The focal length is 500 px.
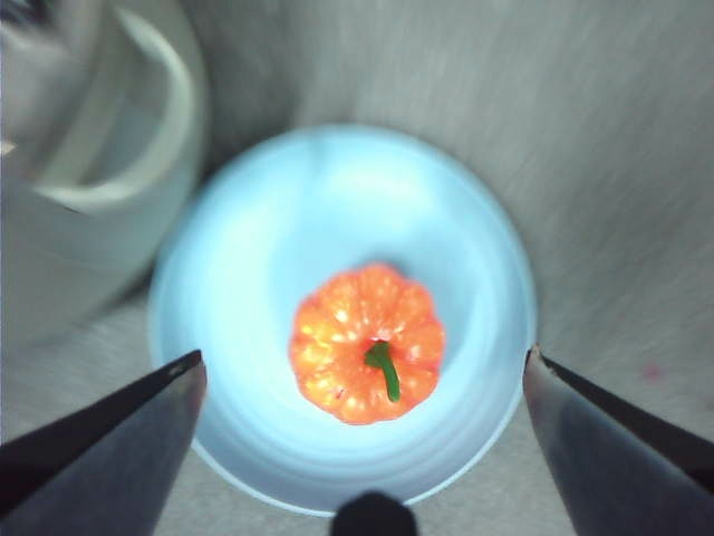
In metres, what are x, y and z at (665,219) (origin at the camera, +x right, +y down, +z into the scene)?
(0.175, -0.027, 0.295)

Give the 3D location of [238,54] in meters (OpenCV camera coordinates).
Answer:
(-0.080, -0.132, 0.315)

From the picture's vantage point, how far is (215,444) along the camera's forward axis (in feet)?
0.860

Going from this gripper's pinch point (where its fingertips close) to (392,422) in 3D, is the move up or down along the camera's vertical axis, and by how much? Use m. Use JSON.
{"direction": "down", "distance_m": 0.061}

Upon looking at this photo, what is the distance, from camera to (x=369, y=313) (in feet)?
0.758

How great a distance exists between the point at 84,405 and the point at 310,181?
181mm

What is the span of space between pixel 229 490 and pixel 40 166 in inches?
7.59

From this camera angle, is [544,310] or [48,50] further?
[544,310]

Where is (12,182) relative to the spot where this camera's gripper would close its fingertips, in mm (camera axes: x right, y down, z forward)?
(-117, -54, 33)

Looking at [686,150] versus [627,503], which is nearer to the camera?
[627,503]

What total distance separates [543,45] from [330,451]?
0.897 feet

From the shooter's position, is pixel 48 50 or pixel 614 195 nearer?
pixel 48 50

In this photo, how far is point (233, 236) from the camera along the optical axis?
29.0 centimetres

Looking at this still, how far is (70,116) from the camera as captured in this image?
6.84 inches

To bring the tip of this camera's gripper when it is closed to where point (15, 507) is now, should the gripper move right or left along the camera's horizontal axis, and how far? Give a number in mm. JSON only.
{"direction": "left", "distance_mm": 47}

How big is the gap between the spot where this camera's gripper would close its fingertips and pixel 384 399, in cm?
10.4

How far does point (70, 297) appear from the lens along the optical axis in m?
0.233

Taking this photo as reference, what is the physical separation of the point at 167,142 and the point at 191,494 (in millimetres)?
197

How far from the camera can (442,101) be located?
309 millimetres

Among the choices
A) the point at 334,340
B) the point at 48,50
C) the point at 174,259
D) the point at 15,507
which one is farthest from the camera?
the point at 174,259

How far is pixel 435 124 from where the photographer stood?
1.007 ft

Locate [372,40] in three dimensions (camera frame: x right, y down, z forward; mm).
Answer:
(4, -141, 315)

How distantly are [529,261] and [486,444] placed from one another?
10.6 centimetres

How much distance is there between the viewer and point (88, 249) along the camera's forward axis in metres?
0.216

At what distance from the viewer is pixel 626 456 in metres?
0.090

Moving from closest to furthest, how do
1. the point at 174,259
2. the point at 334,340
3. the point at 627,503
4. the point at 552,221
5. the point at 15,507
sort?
1. the point at 15,507
2. the point at 627,503
3. the point at 334,340
4. the point at 174,259
5. the point at 552,221

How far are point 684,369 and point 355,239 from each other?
19.9 cm
